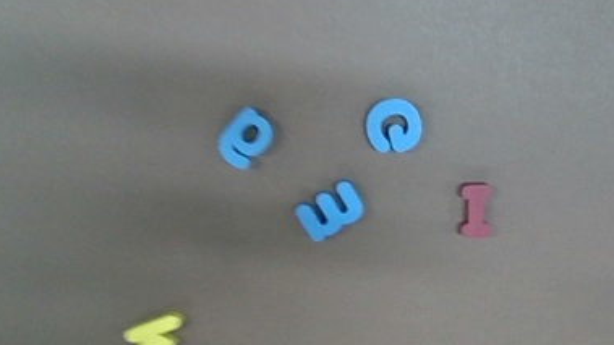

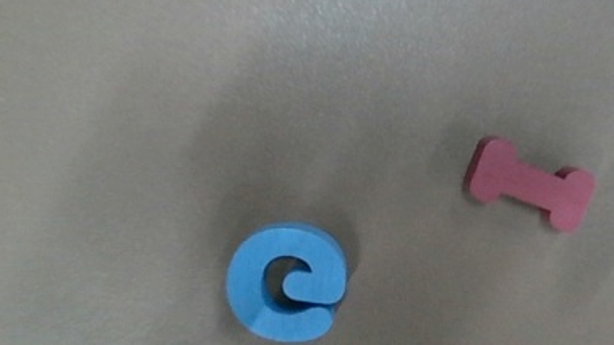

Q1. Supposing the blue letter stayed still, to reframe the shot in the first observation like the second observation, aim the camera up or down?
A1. up

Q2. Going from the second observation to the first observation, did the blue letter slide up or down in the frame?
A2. up

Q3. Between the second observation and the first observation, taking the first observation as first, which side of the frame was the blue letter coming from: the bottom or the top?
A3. the top

